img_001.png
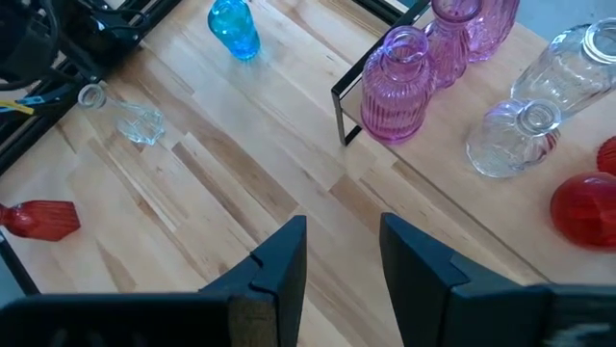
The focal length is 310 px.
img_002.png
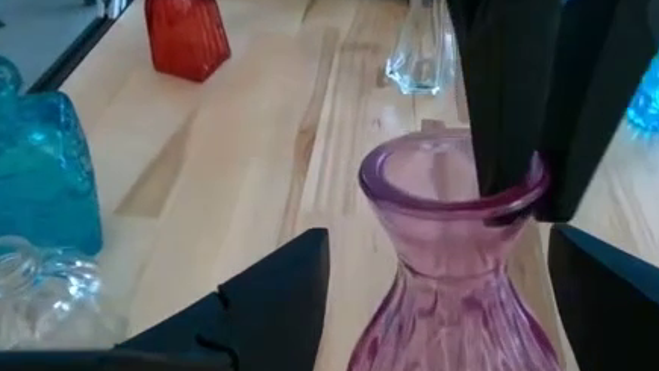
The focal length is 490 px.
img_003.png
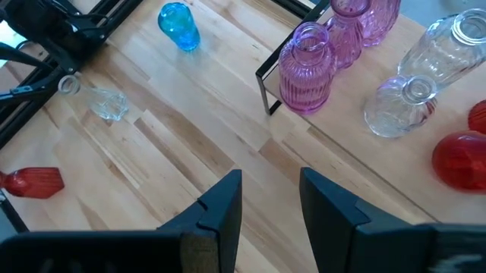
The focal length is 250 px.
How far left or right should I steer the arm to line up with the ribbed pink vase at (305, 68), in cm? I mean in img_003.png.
Right 4.3 centimeters
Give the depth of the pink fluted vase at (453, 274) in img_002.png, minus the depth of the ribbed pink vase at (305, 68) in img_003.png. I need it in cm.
-13.7 centimeters
